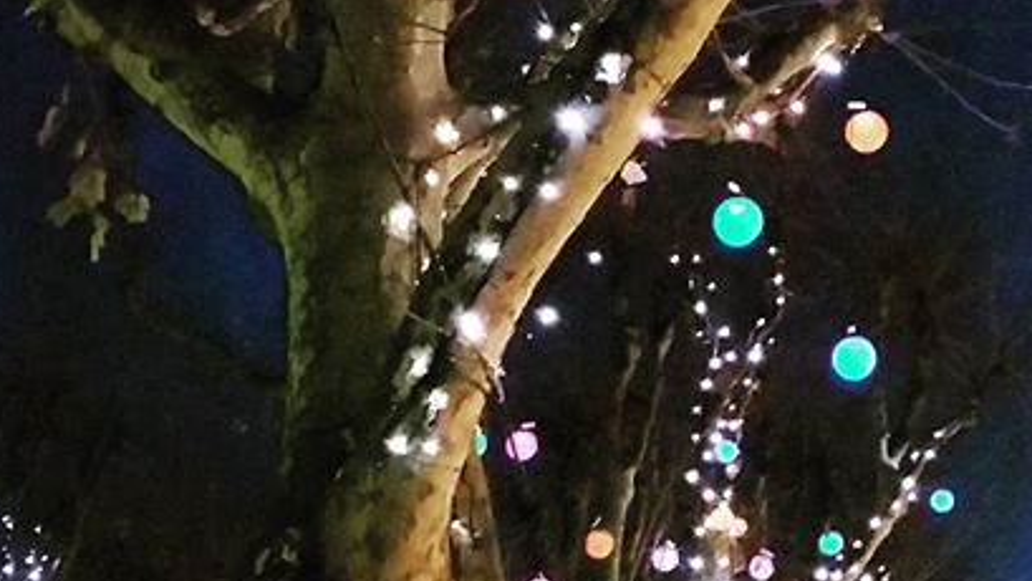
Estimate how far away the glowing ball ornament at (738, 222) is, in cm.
1054.7
